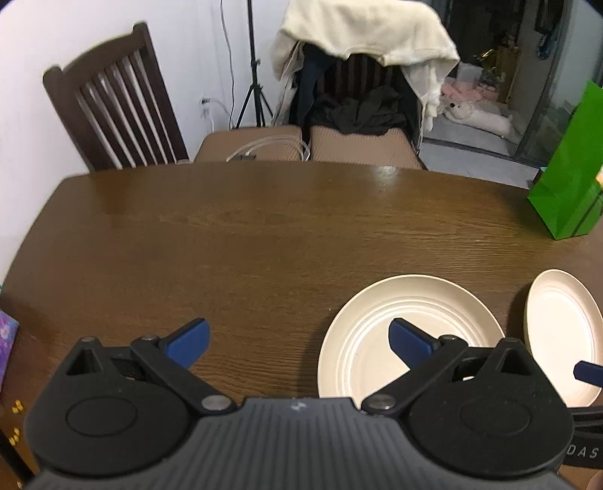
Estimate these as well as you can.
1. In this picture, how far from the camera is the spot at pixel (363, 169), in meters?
0.405m.
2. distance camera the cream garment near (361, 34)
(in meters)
0.738m.
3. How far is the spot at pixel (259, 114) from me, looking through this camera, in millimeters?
1359mm.
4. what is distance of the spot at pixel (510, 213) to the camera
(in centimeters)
36.3cm.
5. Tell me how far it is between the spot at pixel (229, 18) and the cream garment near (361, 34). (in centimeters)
66.2cm.
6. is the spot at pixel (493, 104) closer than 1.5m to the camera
No.
